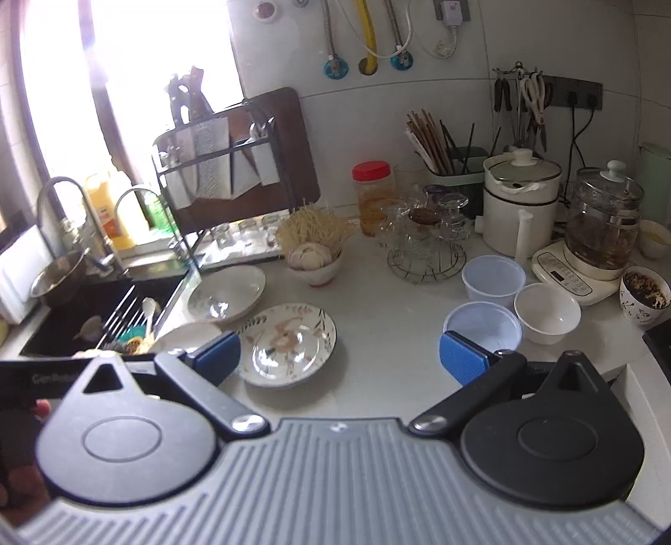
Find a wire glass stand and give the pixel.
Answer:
(426, 247)

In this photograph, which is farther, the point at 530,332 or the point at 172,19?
the point at 172,19

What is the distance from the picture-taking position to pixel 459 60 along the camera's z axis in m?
0.60

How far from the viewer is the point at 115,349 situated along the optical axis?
611 millimetres

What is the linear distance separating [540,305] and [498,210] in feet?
0.70

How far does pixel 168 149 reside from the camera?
58.9cm

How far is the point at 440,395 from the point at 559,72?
857mm

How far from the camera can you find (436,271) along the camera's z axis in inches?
23.37

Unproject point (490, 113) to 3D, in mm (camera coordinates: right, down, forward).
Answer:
(385, -372, 665)

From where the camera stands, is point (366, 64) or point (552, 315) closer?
point (552, 315)

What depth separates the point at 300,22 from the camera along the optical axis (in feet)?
1.84

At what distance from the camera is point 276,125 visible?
2.093ft

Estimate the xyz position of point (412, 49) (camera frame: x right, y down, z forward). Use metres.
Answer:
(0.170, -0.490, 0.593)

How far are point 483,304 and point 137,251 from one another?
3.469 feet

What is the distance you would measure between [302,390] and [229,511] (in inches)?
16.89

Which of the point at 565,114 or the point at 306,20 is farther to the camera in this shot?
the point at 565,114

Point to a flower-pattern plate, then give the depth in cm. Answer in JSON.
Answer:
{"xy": [290, 344], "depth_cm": 50.1}

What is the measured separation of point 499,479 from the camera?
3.6 centimetres

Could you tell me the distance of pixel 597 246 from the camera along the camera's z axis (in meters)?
0.41

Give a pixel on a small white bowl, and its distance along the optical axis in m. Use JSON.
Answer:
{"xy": [547, 312], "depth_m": 0.438}
